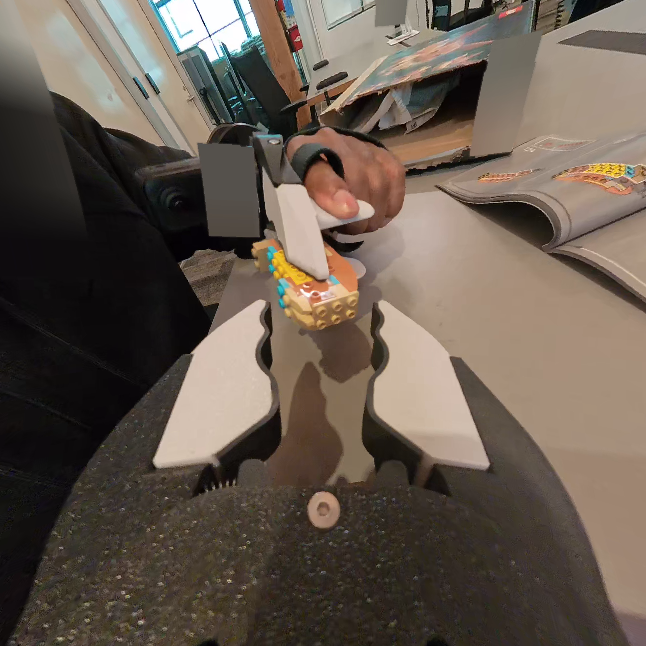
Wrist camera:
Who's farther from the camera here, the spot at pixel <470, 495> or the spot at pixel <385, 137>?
spot at pixel <385, 137>
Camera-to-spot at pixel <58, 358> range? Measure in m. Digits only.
0.191
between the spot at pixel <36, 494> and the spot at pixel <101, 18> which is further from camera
spot at pixel <101, 18>
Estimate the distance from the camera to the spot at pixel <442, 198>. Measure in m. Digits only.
0.302
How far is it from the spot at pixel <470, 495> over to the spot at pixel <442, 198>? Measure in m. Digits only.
0.319
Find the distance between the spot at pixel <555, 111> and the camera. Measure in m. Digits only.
0.335
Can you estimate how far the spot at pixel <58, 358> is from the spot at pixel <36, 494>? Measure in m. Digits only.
0.085
